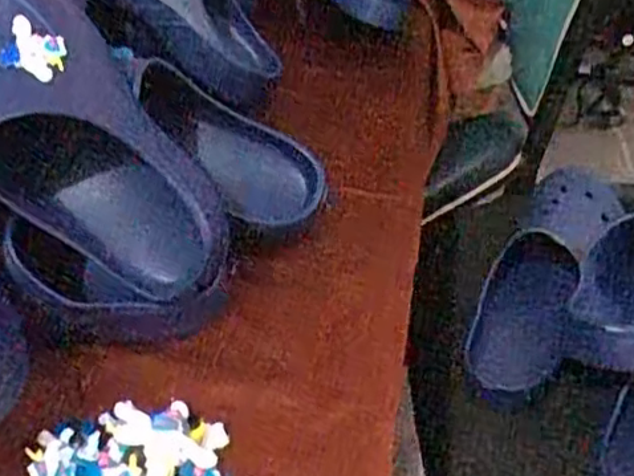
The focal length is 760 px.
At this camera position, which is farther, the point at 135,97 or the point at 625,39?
the point at 625,39

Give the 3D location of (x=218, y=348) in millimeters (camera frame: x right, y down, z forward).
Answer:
(-72, 80, 556)

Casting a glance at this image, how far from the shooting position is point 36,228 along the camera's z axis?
526 millimetres

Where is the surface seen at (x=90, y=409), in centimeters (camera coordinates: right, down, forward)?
(-16.0, 12.1, 53.8)

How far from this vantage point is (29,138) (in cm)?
50.3

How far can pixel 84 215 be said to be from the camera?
533 millimetres

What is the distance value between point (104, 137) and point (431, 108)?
0.615 metres

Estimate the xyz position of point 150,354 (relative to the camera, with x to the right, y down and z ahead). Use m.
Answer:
(-0.121, 0.084, 0.550)

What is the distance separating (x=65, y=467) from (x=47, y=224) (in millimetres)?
164

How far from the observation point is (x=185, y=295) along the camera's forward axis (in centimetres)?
55.1

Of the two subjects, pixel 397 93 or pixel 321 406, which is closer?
pixel 321 406

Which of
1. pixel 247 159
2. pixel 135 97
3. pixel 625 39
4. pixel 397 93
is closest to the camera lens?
pixel 135 97

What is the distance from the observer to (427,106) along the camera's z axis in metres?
1.031

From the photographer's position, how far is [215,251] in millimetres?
552

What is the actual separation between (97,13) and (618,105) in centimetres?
142.6

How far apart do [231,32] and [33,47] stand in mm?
317

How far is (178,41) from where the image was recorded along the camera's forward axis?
0.785 m

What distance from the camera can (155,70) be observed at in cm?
57.8

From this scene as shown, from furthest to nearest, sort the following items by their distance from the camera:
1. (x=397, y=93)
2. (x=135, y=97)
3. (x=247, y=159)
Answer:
1. (x=397, y=93)
2. (x=247, y=159)
3. (x=135, y=97)

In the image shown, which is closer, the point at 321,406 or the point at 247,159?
the point at 321,406

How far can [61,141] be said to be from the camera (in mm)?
507

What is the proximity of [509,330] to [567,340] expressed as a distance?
0.170 feet

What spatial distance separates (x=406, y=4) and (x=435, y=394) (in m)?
0.466
